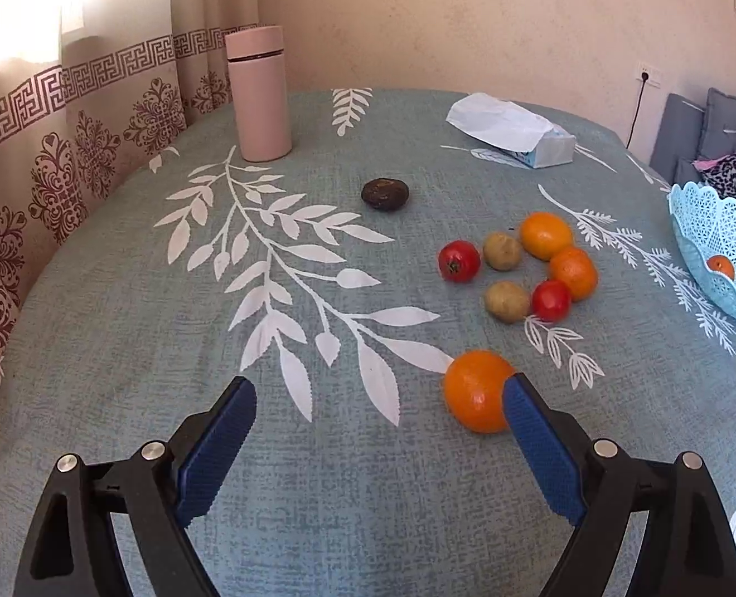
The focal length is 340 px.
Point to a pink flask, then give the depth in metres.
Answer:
[259, 93], 0.314 metres

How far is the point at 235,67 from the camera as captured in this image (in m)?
0.288

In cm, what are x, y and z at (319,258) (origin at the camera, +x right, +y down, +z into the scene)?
(-3.5, -2.9, 24.7)

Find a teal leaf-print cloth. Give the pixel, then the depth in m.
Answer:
(215, 307), 0.213 m

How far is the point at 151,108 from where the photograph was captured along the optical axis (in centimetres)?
40.9

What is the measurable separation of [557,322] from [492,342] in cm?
5.4

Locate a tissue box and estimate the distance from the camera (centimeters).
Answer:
(517, 131), 33.8 centimeters

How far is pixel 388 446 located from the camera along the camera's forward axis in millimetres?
151

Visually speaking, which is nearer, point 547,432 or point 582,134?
point 547,432

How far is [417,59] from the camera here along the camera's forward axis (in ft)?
3.206

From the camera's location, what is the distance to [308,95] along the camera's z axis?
1.613 ft

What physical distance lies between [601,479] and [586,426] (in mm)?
119

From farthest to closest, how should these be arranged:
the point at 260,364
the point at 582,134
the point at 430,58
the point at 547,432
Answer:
the point at 430,58
the point at 582,134
the point at 260,364
the point at 547,432

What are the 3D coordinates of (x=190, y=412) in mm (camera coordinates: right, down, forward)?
(-94, 61, 158)

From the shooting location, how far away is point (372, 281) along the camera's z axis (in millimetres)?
230

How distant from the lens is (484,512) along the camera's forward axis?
0.125 m

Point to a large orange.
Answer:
(475, 391)

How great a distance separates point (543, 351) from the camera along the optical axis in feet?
0.618

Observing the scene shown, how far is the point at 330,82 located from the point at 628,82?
126.0 centimetres

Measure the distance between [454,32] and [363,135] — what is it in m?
0.910

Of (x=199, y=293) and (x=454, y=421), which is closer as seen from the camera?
(x=454, y=421)

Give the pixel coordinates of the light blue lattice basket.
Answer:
[728, 246]

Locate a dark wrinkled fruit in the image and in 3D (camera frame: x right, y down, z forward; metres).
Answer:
(384, 194), at (0.013, -0.086, 0.276)
